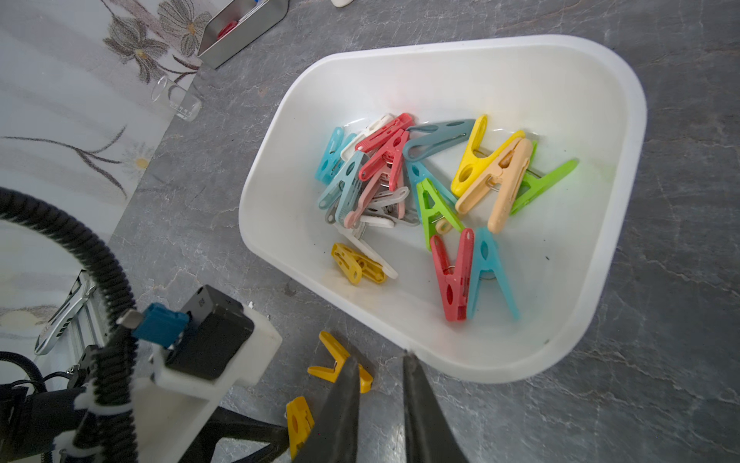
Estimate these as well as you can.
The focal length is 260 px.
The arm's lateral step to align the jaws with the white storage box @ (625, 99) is 10.5 cm right.
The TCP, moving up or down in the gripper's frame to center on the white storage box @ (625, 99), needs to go 8.2 cm up.
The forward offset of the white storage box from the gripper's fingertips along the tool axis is 5.9 cm.
